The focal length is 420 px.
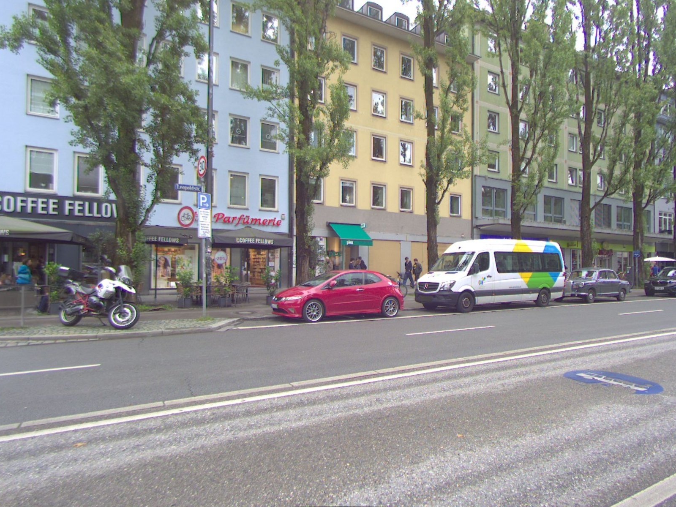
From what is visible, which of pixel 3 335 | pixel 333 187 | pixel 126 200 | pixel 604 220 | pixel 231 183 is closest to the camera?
pixel 3 335

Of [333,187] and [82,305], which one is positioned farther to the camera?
[333,187]

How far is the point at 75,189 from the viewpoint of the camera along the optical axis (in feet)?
61.0

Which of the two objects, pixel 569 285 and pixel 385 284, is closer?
pixel 385 284

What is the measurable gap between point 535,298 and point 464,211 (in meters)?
14.7

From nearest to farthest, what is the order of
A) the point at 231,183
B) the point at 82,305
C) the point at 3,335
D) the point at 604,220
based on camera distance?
1. the point at 3,335
2. the point at 82,305
3. the point at 231,183
4. the point at 604,220

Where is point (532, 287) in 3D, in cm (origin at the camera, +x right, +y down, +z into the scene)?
(760, 126, 1609)

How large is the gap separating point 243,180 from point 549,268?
15351 millimetres

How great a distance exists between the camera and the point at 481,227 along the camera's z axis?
30.9 metres

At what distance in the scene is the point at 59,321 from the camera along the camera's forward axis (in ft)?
32.9

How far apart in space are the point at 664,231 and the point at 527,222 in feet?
68.3

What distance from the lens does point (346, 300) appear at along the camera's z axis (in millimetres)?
12168

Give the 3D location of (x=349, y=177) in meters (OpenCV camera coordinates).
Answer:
(0.72, -4.47, 25.58)

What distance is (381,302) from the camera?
1270 centimetres

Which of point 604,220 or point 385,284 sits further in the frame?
point 604,220

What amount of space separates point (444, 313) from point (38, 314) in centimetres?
1161

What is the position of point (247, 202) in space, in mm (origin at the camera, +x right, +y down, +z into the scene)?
(-4822, -2640, 22352)

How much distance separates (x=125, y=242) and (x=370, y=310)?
845cm

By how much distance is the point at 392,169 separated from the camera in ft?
88.7

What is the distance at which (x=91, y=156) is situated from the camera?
12.8 metres

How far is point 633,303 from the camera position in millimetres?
15864

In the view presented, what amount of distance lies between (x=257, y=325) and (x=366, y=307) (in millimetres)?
3584

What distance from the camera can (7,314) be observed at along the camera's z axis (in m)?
9.50
